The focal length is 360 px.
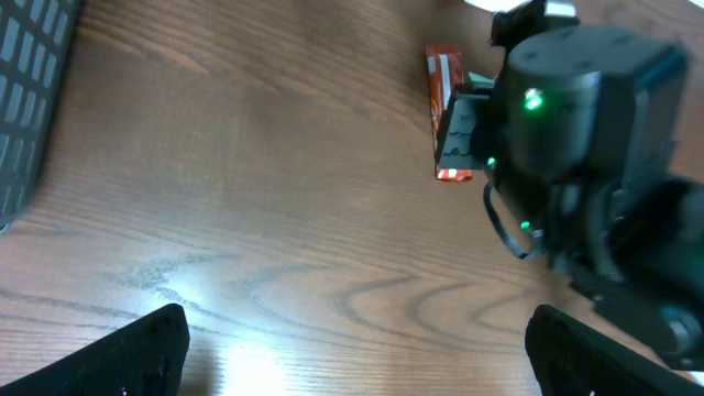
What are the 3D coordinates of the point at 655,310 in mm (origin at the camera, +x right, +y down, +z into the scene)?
(136, 51, 160)

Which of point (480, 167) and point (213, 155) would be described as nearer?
point (480, 167)

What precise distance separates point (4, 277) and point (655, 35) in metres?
0.927

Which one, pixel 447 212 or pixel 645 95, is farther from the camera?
pixel 447 212

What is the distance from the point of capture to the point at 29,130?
28.8cm

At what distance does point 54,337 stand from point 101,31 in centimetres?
29.4

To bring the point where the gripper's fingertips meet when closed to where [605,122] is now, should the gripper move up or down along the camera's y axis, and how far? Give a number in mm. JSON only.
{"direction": "up", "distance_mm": 68}

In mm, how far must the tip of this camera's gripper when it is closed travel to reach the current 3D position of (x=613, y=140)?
146

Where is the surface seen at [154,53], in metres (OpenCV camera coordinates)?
(-0.201, -0.146, 0.355)

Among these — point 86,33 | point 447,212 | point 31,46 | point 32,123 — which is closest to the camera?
point 31,46

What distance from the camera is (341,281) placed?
42.1 cm

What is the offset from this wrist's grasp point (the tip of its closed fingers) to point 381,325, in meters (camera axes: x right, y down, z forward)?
(0.033, 0.121, 0.342)

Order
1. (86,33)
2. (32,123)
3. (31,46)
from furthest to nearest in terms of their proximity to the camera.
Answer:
(86,33) > (32,123) > (31,46)

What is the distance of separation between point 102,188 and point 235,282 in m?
0.158

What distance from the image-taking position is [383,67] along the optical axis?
17.08 inches

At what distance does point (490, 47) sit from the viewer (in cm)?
48.3

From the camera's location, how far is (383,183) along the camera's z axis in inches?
17.17

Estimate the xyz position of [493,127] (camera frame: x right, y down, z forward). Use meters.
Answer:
(0.105, -0.055, 0.270)

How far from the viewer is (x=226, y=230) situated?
1.245 ft

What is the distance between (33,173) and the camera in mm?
320

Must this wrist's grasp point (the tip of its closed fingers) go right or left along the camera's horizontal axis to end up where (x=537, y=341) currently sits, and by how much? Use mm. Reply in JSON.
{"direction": "right", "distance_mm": 48}

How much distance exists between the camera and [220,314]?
37.8 centimetres

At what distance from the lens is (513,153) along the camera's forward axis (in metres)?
0.203

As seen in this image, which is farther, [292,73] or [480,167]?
[292,73]

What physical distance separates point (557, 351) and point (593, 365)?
0.040 ft

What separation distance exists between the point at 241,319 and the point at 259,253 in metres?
0.073

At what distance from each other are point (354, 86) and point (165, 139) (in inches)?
8.44
